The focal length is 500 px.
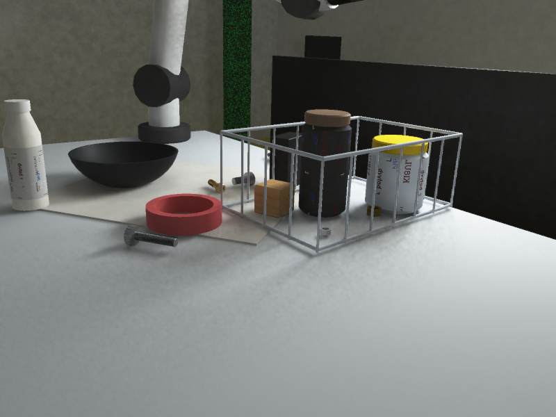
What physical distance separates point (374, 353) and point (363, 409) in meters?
0.067

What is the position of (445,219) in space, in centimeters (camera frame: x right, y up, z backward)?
(23.7, -1.5, -70.1)

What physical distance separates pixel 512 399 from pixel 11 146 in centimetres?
63.0

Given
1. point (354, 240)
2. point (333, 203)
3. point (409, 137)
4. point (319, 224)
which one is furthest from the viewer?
point (409, 137)

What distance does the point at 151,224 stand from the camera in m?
0.617

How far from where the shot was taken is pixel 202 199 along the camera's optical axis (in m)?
0.676

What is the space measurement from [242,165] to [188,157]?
400 millimetres

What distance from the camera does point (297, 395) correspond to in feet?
1.119

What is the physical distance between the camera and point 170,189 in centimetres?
79.0

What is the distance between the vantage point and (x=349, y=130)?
0.655 metres

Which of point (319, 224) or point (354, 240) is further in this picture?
point (354, 240)

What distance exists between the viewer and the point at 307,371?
0.367m

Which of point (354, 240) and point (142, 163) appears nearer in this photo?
point (354, 240)

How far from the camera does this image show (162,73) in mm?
1096

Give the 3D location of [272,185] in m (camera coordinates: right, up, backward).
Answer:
(-0.007, 0.032, -0.683)

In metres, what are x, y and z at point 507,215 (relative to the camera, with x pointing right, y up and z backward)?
(0.428, -0.012, -0.927)

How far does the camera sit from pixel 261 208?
27.01 inches

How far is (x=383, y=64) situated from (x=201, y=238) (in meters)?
0.689

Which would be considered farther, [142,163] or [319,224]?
[142,163]

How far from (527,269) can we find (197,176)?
543 mm

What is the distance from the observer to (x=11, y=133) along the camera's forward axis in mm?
642

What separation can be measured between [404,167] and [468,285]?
8.65 inches

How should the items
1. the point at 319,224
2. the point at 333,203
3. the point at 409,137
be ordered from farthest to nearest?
the point at 409,137, the point at 333,203, the point at 319,224
